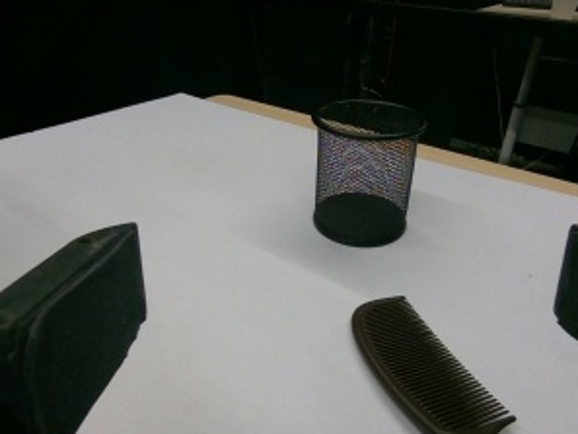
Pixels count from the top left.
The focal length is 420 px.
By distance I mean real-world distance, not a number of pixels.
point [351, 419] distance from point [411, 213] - 22.3 centimetres
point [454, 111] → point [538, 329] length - 163.1 centimetres
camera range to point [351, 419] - 22.0 centimetres
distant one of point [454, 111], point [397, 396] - point [454, 111]
